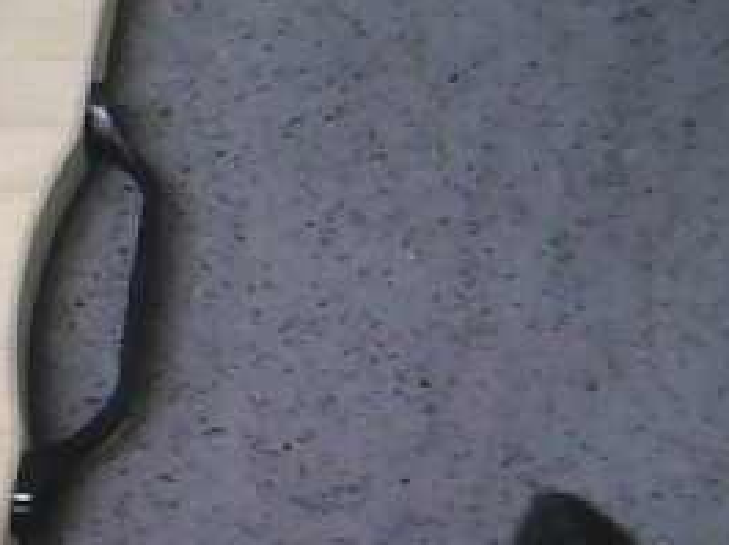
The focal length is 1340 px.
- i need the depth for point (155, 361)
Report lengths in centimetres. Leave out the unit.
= 29.9
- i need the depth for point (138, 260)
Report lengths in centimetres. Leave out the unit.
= 29.8
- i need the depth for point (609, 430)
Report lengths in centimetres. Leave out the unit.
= 29.6
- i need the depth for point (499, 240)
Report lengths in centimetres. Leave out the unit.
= 32.0
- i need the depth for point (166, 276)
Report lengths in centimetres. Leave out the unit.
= 31.1
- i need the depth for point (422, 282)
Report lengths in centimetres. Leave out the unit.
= 31.3
